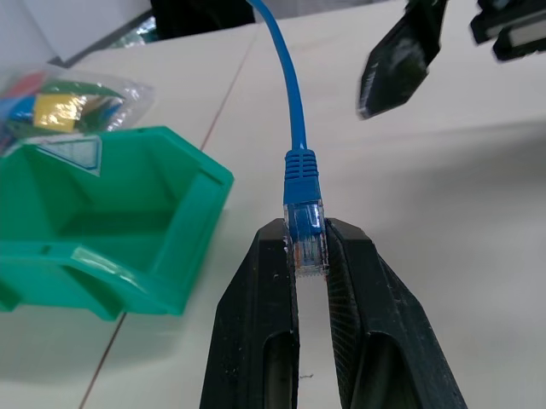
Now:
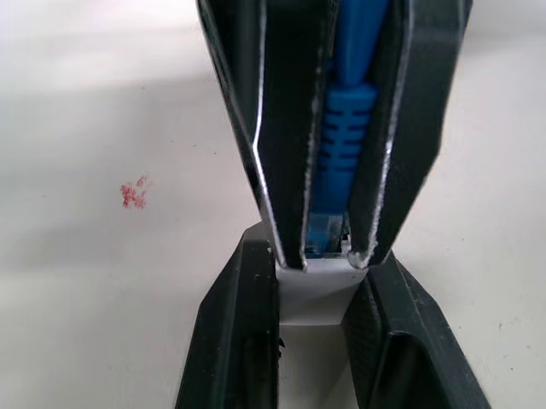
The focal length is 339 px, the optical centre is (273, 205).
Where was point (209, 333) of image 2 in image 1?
on the gripper
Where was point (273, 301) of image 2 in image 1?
on the gripper
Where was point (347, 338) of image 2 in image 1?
on the gripper
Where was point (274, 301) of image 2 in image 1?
on the gripper
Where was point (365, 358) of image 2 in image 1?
on the gripper
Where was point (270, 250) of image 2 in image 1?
on the gripper
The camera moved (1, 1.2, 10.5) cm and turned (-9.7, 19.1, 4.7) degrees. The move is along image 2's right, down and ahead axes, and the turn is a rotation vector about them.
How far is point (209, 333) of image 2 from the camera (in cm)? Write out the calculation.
Match in image 1: it moves with the camera, so can't triangulate
Depth ≈ 6.0 cm
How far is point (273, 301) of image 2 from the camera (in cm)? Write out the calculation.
Match in image 1: it moves with the camera, so can't triangulate
Depth ≈ 6.3 cm
